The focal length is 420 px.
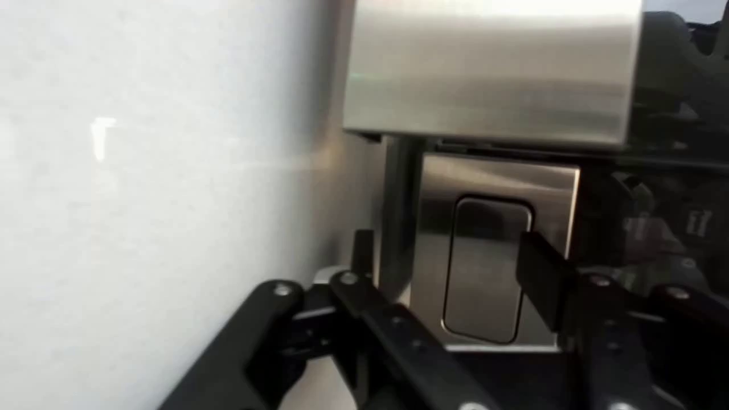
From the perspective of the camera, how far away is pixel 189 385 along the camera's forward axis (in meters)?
0.082

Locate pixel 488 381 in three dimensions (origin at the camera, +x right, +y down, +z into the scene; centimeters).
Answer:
(2.5, 3.6, 8.5)

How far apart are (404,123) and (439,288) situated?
91 mm

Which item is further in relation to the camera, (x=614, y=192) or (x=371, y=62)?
(x=614, y=192)

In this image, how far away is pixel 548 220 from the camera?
0.166 m

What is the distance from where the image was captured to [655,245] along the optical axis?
0.536 feet

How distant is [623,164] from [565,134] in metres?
0.074

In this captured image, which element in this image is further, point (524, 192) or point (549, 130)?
point (524, 192)

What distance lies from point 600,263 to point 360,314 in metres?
0.119

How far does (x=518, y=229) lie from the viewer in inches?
6.68

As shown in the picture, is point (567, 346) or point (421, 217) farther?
point (421, 217)

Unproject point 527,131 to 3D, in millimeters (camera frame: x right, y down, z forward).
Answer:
(41, -19, 108)

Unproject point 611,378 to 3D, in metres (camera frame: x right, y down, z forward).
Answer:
(0.044, 0.031, 0.075)

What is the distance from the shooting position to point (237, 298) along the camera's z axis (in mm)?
117

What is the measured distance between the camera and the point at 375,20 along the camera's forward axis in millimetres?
116

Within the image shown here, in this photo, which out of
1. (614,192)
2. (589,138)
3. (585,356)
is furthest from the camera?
(614,192)

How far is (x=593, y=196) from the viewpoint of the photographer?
0.165 metres

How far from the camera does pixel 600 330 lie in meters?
0.092

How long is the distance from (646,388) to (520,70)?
0.075m

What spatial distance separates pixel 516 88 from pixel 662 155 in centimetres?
8.9

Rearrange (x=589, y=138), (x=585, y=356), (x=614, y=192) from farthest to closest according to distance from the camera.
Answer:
(x=614, y=192), (x=589, y=138), (x=585, y=356)

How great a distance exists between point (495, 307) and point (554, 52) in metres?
0.110

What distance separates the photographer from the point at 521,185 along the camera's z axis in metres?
0.166
